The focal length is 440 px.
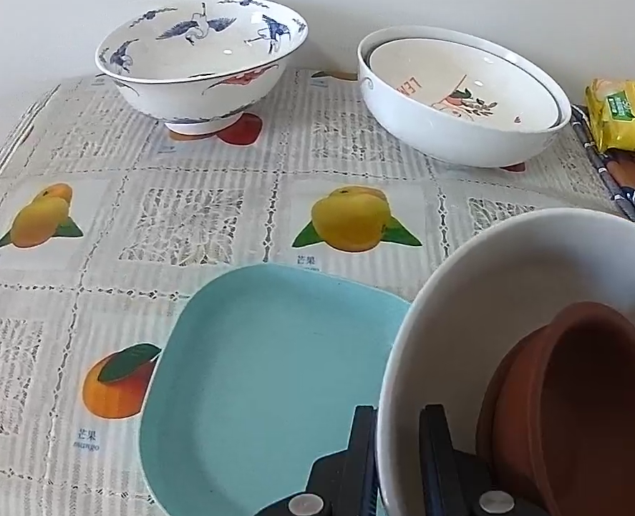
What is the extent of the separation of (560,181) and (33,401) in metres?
0.459

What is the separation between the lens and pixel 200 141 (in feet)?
1.192

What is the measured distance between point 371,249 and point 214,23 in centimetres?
29.0

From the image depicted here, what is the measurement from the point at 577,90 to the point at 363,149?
1.076 feet

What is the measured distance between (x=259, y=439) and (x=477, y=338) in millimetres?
137

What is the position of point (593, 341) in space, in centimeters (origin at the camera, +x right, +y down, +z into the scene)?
(7.5, 2.2, 10.3)

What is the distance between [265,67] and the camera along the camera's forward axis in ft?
0.991

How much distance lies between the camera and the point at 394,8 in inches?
16.19

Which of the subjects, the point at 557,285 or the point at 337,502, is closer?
the point at 337,502

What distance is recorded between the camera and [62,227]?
0.969 feet

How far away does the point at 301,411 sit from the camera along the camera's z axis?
21.5 cm

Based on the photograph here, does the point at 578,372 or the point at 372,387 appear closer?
the point at 578,372

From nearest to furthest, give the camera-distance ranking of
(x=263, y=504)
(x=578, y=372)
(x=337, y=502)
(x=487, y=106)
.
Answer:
(x=337, y=502), (x=578, y=372), (x=263, y=504), (x=487, y=106)

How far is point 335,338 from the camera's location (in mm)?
237

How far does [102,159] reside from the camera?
34.3 cm

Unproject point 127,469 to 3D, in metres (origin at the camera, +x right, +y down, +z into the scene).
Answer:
(-0.105, 0.105, 0.198)

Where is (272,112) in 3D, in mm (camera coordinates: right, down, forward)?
(-45, -135, 396)

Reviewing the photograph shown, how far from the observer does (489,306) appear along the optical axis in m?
0.111

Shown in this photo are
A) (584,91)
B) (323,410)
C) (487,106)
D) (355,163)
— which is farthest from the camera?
(584,91)

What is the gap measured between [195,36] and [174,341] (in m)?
0.331

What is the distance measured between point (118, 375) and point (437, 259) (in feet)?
0.719

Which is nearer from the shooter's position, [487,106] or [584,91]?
[487,106]

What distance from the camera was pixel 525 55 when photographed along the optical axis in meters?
0.441
